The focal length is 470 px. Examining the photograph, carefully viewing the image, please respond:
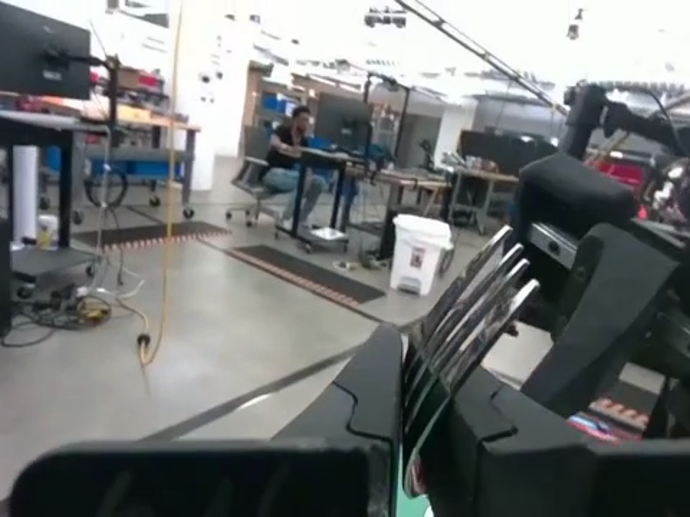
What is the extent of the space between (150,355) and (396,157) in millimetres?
3938

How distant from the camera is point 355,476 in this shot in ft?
0.113

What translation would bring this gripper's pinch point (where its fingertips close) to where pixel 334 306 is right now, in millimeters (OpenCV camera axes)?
(-87, 319, 3180)

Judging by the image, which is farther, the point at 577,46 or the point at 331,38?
the point at 331,38

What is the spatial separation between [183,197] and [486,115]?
11.464 feet

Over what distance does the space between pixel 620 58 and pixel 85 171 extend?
4957 millimetres

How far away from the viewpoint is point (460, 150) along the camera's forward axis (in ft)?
17.939

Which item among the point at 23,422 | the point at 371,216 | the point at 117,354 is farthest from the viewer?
the point at 371,216

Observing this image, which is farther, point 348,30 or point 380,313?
point 348,30

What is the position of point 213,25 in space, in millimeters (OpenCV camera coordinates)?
(-1447, -2576, 5183)

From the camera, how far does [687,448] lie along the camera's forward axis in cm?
3.4

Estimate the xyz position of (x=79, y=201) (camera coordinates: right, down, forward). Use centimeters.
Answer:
(-190.1, -40.7, 339.6)

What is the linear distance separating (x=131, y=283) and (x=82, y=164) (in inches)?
37.47

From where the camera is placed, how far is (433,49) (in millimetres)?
5207

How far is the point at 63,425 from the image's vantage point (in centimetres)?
172.9

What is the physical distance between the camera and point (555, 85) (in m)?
4.848

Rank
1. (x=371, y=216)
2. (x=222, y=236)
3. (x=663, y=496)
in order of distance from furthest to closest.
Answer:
(x=371, y=216), (x=222, y=236), (x=663, y=496)

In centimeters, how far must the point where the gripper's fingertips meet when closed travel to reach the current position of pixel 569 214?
10.6

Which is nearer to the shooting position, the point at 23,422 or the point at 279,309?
the point at 23,422

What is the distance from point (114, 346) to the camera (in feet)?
7.557

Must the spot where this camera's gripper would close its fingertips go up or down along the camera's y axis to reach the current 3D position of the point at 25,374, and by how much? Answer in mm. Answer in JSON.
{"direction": "down", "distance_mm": 465}

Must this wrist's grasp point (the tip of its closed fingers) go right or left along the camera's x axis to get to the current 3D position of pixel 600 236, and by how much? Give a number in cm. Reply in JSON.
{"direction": "right", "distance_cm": 6.9}

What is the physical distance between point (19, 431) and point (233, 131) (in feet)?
14.928

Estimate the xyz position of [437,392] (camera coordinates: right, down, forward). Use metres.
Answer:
(0.015, 0.022, 0.076)

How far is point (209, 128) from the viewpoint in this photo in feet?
17.443

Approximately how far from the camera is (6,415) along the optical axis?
1.728 meters

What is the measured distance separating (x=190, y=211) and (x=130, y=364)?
279.8 centimetres
